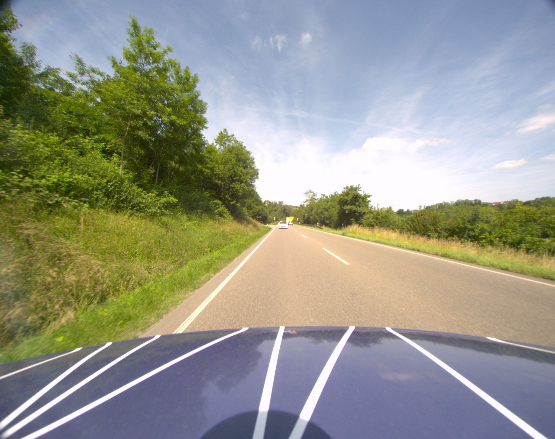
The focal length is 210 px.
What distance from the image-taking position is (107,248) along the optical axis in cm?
633

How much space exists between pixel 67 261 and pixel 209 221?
11.9m

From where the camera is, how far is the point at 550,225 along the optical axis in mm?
15965

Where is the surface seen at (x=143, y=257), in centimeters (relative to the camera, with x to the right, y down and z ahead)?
(-444, 126, 698)

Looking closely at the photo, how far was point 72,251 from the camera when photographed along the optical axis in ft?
17.6

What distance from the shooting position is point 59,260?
16.1 feet

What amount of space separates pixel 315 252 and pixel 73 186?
9.94 m

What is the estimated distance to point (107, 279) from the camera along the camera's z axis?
17.0 feet

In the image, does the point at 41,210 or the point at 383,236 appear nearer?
the point at 41,210

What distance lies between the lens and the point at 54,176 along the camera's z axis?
6981 millimetres

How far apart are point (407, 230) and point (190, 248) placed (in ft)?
66.8

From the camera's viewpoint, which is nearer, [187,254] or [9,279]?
[9,279]

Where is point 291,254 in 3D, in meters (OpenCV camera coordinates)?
(0.73, 1.73, 10.21)

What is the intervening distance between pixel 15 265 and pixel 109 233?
2960mm

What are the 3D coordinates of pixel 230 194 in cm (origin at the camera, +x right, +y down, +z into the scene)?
(-553, -292, 2477)

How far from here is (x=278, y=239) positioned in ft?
60.6

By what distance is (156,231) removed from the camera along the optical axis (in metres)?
9.43

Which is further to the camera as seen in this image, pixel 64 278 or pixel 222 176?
pixel 222 176

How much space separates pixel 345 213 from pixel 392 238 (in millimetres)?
17099

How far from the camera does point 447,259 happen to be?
7974 mm

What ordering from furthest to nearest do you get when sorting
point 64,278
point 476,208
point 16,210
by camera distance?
point 476,208 > point 16,210 > point 64,278

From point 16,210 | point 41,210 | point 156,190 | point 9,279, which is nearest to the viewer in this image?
point 9,279

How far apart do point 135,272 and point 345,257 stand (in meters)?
7.79
